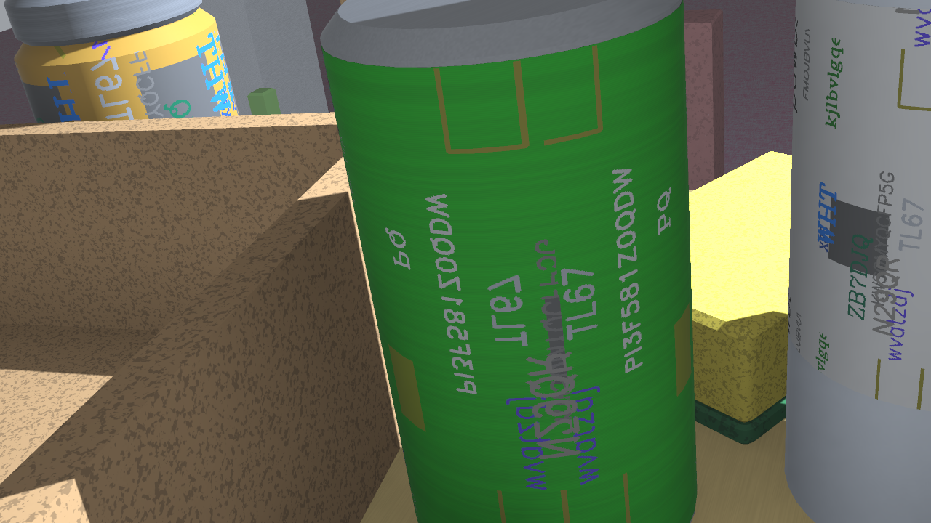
* **the spot at [838, 396] behind the spot at [465, 256] (depth):** 1.1 in.
* **distant one of the spot at [444, 128], the spot at [327, 14]:** The spot at [327, 14].
* **the spot at [572, 277] to the spot at [465, 256] dist:** 0.7 in.
* **closest to lens, the spot at [219, 148] or the spot at [572, 277]:** The spot at [572, 277].
* **depth at the spot at [84, 192]:** 12.0 in.
